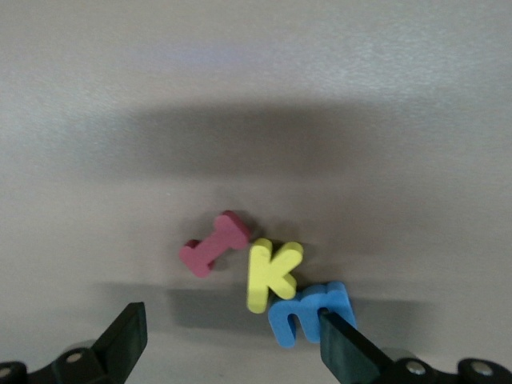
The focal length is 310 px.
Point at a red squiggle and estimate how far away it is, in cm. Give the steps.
Position in the image: (214, 244)
Edges: (189, 268), (243, 221)
Apparent size = √((243 - 189)² + (268 - 221)²) = 72 px
Actual size ≈ 3.2 cm
Distance from the camera = focal length · actual size / apparent size = 310 · 3.2 / 72 = 13.8 cm
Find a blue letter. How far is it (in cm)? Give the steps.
Position in the image: (310, 314)
Edges: (272, 330), (349, 301)
Apparent size = √((349 - 272)² + (330 - 301)²) = 82 px
Actual size ≈ 3.8 cm
Distance from the camera = focal length · actual size / apparent size = 310 · 3.8 / 82 = 14.4 cm
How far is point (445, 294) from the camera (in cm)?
12.7
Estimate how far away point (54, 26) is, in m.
0.129
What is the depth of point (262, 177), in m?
0.130
